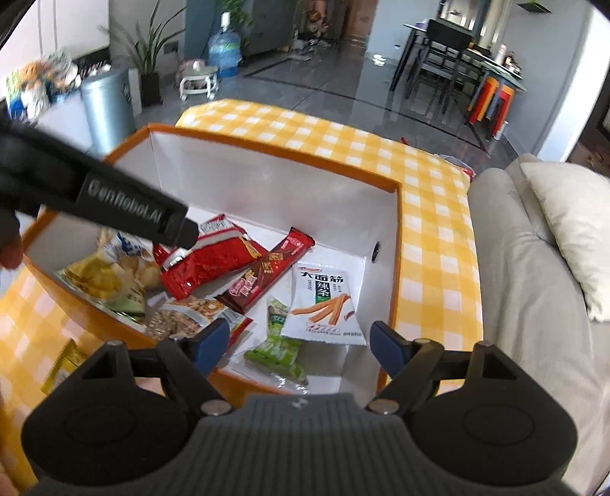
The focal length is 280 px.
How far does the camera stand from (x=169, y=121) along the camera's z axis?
1339 millimetres

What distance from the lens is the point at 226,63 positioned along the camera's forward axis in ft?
6.04

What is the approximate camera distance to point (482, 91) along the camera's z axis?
1.82 m

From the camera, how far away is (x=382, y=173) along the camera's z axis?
0.47m

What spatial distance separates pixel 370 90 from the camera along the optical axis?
2.18m

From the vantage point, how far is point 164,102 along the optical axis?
152.0 cm

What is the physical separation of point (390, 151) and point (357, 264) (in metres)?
0.32

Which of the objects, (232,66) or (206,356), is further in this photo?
(232,66)

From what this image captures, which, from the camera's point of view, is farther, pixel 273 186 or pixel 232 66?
pixel 232 66

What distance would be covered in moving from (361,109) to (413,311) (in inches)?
74.57

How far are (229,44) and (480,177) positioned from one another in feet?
6.79

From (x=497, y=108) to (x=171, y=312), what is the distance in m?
2.77

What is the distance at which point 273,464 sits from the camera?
0.04 m

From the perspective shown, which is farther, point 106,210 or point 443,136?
point 443,136

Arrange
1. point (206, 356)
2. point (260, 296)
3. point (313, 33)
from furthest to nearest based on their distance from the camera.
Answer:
1. point (313, 33)
2. point (260, 296)
3. point (206, 356)

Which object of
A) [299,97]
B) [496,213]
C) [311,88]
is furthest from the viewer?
[311,88]

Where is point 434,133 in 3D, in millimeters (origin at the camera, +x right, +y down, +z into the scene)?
(976, -910, 1793)

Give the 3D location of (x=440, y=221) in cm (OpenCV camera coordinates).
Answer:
(21.9, -5.6, 41.2)

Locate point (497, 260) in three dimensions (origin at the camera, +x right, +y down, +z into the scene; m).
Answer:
(0.423, 0.006, 0.511)

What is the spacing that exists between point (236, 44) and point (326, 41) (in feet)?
9.66

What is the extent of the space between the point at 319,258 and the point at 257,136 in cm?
29.9

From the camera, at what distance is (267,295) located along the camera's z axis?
11.29 inches

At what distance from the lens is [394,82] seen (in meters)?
2.30
